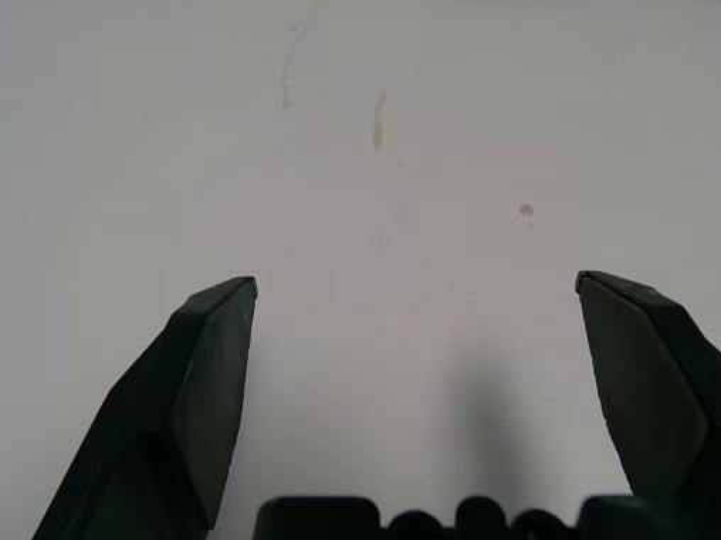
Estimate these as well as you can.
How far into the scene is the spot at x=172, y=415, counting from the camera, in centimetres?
9 centimetres.

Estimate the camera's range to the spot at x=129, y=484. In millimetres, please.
82 millimetres.

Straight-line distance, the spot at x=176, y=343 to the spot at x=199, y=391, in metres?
0.01 metres.

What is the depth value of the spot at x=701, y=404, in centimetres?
8 centimetres.

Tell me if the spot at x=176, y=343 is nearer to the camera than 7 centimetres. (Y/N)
N.

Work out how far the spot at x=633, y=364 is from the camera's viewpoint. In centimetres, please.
10 centimetres.

